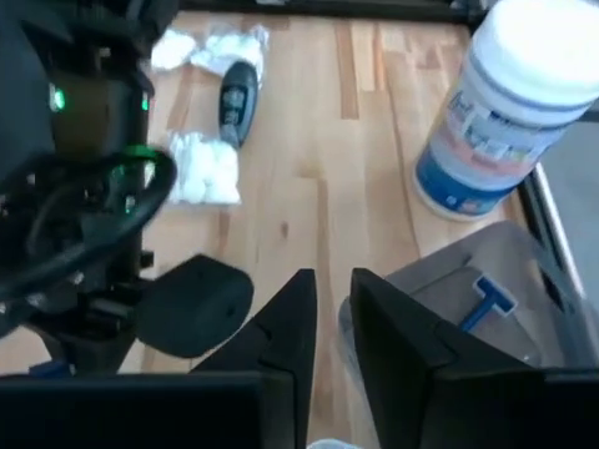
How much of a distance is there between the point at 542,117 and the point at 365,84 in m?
0.287

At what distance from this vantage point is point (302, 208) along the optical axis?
45.8 centimetres

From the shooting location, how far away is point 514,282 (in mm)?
406

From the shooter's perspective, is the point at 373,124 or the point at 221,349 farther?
the point at 373,124

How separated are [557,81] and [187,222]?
0.357 meters

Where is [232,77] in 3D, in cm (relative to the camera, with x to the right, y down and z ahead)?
(-8.1, -17.8, 49.3)

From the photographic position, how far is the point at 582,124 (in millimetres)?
1747

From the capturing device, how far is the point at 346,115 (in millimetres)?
528

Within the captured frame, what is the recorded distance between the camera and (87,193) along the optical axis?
192mm

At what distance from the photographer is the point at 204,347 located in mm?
198

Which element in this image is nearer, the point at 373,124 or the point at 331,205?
the point at 331,205

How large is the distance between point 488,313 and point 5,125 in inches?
16.26

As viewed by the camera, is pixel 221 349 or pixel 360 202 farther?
pixel 360 202

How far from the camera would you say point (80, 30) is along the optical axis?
175 millimetres

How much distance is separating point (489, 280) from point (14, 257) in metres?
0.398

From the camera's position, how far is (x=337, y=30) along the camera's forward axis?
0.607m

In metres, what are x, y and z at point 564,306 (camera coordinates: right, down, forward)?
(0.234, 0.072, 0.356)

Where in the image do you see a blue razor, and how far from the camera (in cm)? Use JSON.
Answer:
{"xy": [493, 297], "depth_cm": 40.0}
